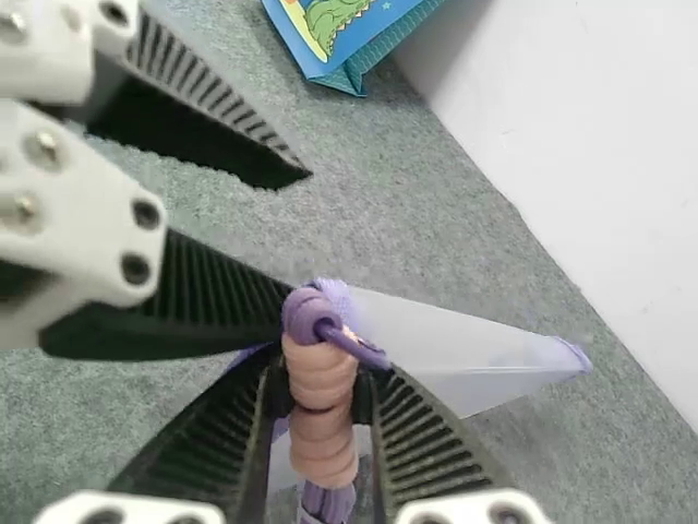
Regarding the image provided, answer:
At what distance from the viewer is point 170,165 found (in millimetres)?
389

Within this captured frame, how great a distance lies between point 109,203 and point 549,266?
480mm

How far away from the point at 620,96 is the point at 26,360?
486 mm

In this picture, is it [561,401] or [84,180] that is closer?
[84,180]

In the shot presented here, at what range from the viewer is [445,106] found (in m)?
0.592

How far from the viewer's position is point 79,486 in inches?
9.60

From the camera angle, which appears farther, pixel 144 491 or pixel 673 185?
pixel 673 185

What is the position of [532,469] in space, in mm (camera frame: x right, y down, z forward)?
(122, 146, 348)

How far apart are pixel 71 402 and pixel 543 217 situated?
44.7cm

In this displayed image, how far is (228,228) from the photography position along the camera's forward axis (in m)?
0.373

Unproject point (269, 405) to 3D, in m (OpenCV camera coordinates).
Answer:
(-0.020, 0.031, 0.107)

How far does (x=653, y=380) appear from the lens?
455 millimetres

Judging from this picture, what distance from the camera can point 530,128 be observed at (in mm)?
510

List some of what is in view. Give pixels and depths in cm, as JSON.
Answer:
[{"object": "blue printed bag", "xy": [349, 34], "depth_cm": 50.3}]

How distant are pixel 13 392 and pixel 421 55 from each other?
0.541 meters

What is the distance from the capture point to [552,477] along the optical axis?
351mm

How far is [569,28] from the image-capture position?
1.501ft

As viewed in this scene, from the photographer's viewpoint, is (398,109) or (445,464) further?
(398,109)
